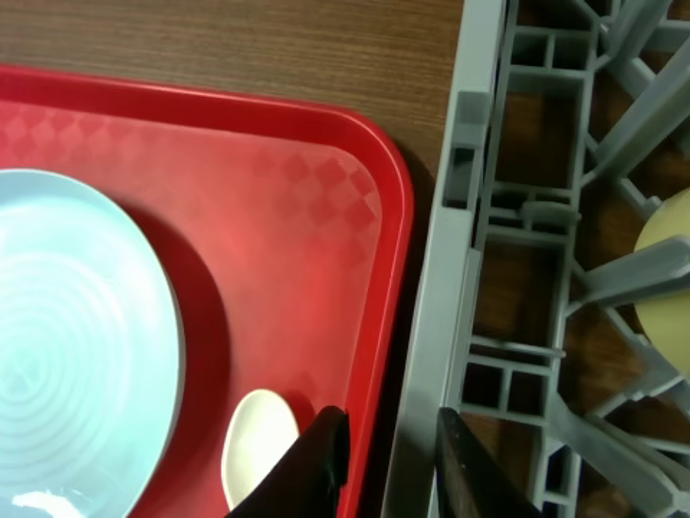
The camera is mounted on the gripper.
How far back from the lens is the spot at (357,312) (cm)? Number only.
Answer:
20.5
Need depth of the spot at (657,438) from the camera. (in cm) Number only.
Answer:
16.4
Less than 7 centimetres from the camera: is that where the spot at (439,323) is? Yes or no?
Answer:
no
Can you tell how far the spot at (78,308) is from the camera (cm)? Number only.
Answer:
23.2
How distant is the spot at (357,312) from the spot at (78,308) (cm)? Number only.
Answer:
13.4
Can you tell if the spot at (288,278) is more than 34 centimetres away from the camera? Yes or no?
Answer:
no
